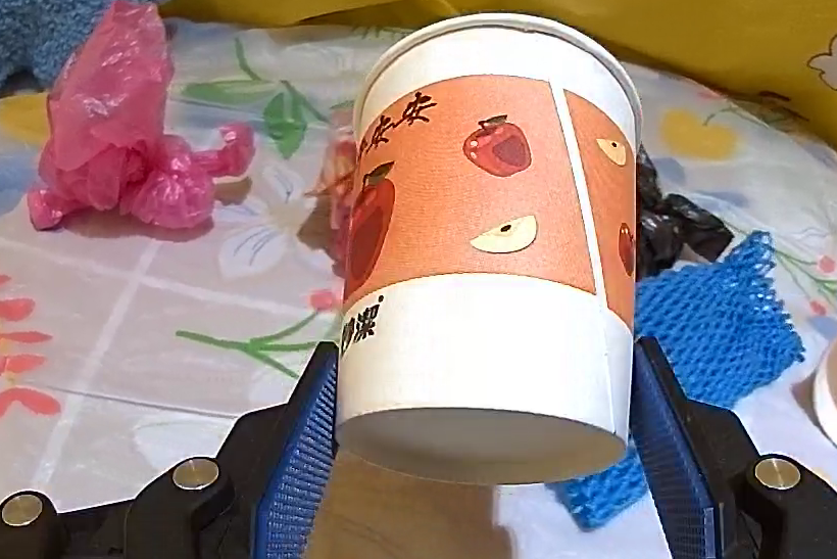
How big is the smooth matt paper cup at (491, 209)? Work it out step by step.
Actual size: about 9.5 cm
Opposite edges: (479, 483), (501, 14)
Size in pixels = sqrt((501 - 479)^2 + (483 - 14)^2) = 470 px
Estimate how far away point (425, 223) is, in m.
0.105
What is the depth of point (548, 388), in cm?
9.2
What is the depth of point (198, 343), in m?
0.209
